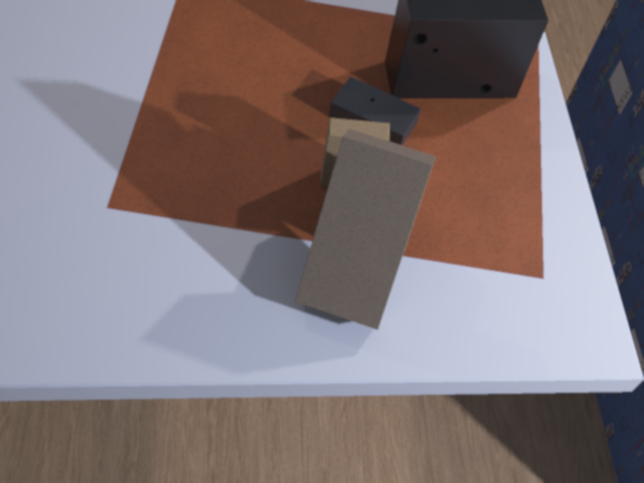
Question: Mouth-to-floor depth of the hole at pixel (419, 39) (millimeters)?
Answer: 8 millimetres

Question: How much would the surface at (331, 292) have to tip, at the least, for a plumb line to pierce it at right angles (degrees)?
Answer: 54°

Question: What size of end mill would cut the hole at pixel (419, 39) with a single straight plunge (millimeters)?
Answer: 15 millimetres

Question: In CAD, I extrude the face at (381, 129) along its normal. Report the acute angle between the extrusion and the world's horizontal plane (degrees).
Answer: 90°

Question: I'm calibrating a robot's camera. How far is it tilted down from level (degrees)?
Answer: 56°

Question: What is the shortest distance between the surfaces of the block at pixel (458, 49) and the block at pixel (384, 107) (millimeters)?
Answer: 15 millimetres

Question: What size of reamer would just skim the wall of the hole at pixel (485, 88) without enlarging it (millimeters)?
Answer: 13 millimetres

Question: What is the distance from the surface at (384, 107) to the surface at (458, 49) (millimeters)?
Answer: 90 millimetres

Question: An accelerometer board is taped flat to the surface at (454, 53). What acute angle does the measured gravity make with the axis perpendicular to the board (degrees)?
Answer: 90°

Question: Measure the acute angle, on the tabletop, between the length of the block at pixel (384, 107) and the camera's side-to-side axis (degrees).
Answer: 28°

